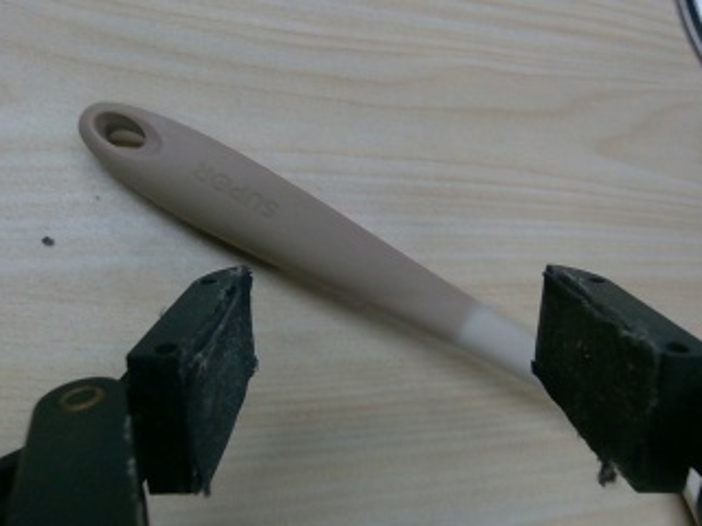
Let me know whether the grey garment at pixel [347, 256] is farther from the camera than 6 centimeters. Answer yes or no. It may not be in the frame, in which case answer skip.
skip
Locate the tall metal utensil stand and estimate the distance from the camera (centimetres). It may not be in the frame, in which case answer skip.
skip
Tell me the distance from the viewpoint to the spot at pixel [431, 432]. Measure in centimetres.
Approximately 15 centimeters.
